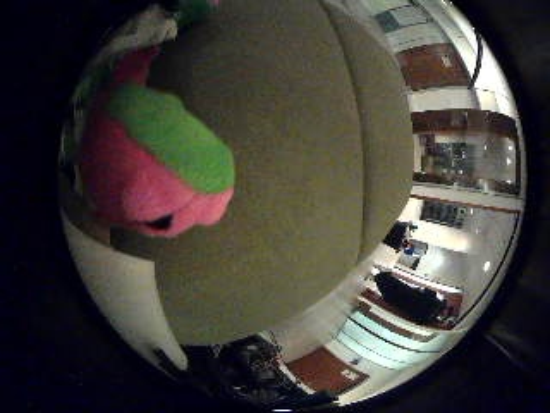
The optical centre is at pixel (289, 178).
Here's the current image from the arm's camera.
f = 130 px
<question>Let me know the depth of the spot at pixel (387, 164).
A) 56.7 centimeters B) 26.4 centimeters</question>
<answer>B</answer>
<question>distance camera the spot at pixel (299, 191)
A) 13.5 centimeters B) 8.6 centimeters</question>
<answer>A</answer>
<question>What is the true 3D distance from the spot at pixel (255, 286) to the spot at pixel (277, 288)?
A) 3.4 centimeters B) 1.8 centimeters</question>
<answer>A</answer>
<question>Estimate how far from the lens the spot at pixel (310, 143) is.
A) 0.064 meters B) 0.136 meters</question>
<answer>B</answer>
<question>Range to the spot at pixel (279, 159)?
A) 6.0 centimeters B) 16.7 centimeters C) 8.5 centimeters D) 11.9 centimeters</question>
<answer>D</answer>
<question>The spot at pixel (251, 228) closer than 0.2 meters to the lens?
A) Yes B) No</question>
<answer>A</answer>
